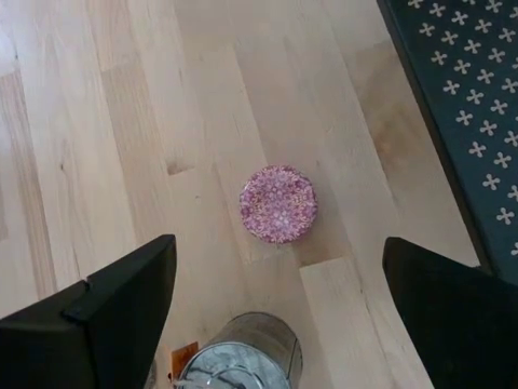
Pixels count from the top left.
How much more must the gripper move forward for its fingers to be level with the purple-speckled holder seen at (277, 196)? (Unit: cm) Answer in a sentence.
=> The purple-speckled holder is 16.1 cm ahead.
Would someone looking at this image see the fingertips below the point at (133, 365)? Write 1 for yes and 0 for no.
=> 0.
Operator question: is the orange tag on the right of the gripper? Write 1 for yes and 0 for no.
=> 0
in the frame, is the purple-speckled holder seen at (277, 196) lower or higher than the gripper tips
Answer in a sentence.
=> In the frame, the purple-speckled holder seen at (277, 196) appears higher than the gripper tips.
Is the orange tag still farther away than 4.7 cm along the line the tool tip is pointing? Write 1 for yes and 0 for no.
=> 1
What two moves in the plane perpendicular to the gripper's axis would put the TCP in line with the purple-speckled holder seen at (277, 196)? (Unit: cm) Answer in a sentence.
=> Go 1.0 cm right and 4.3 cm down.
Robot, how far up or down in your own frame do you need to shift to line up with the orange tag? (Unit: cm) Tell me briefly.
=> Should be 13.4 cm down.
